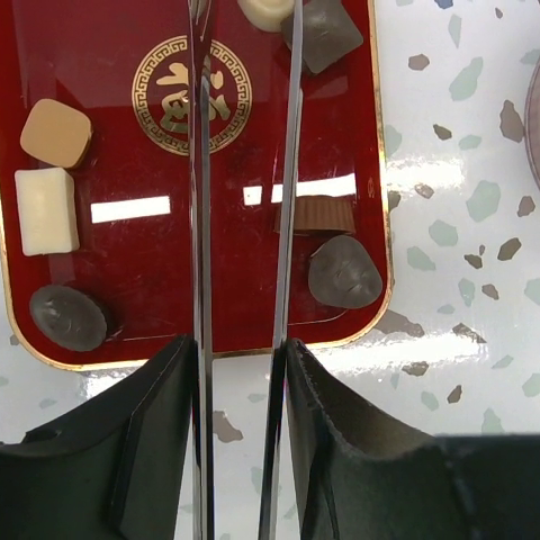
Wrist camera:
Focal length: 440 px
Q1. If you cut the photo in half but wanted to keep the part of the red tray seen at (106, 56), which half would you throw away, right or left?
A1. right

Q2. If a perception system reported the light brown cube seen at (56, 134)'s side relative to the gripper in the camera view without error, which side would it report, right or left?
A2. left

